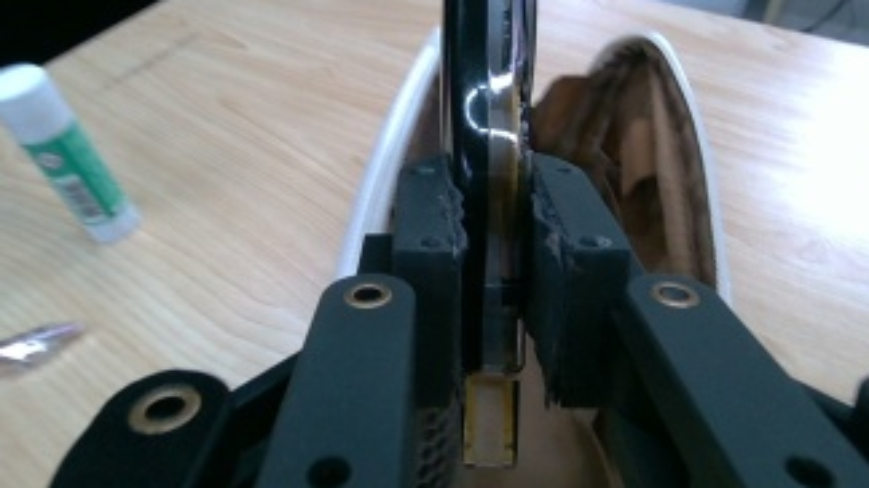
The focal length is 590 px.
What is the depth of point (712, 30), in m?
0.398
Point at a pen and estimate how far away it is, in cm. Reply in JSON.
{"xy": [22, 349], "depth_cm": 26.0}
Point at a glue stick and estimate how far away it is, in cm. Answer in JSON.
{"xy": [20, 92], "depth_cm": 24.3}
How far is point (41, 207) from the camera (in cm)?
33.0
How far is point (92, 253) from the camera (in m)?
0.302
